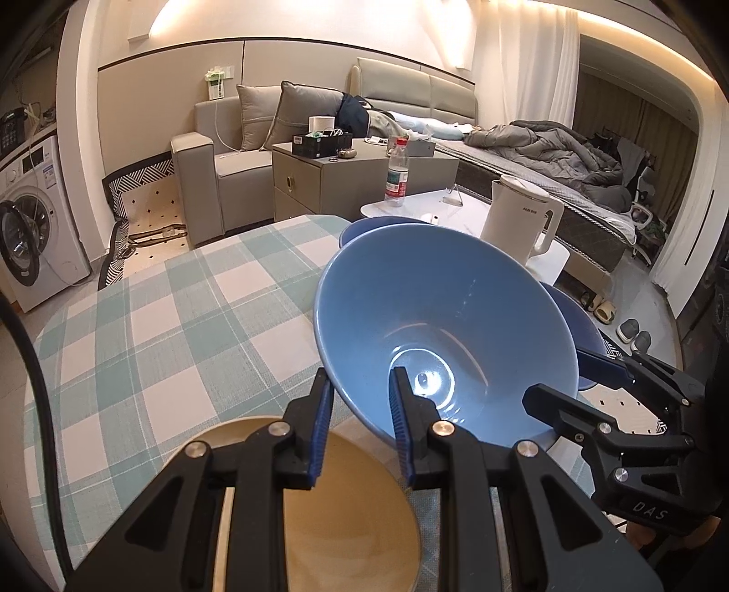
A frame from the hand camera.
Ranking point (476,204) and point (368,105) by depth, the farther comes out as point (368,105).
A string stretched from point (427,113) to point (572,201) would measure 75 inches.
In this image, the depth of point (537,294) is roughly 7 inches.
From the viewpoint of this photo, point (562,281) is 52 inches away.
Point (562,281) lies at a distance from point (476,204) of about 32 inches.
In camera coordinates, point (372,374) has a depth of 7 inches.
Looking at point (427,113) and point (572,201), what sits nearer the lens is point (572,201).
